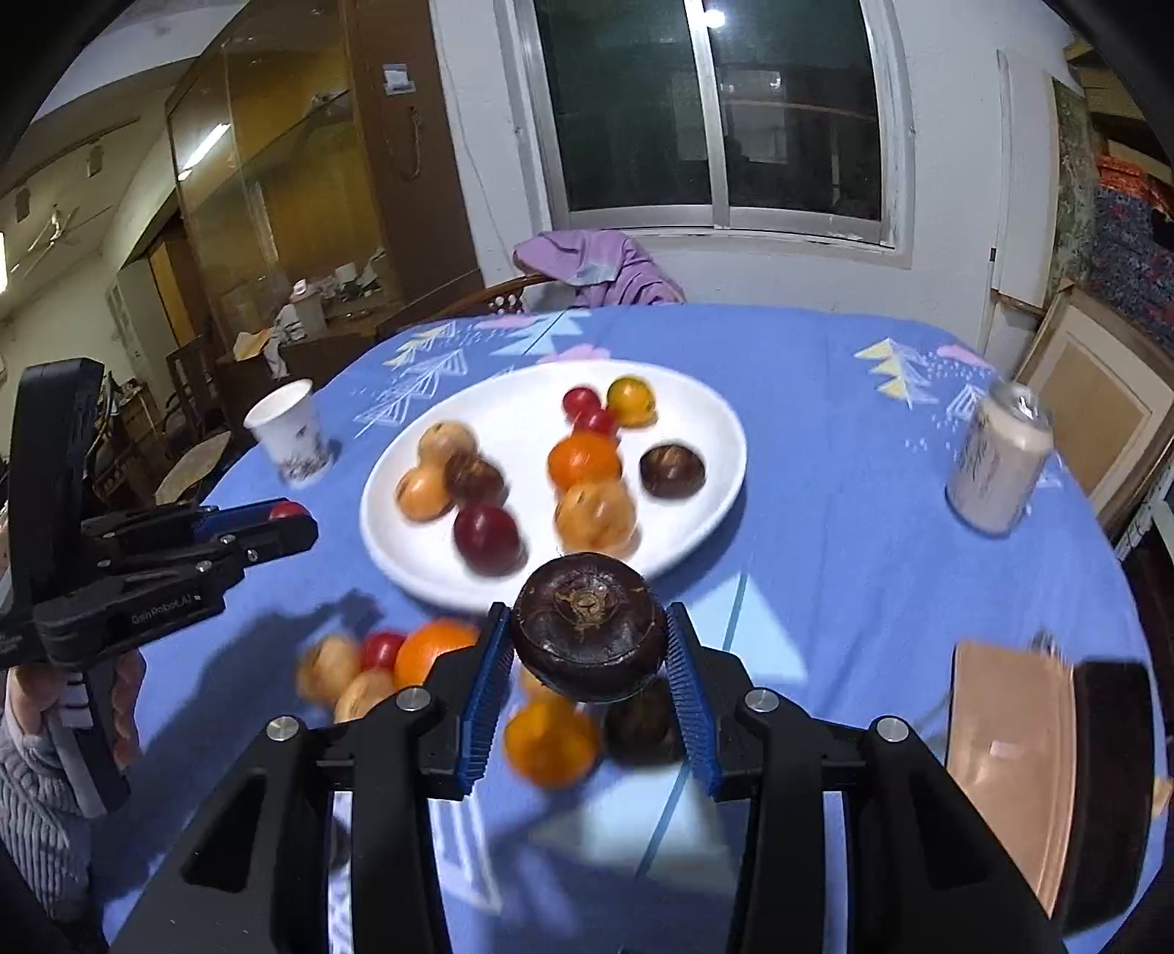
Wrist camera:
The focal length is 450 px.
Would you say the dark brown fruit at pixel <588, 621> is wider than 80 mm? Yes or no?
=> No.
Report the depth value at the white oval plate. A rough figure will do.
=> I'd say 374 mm.
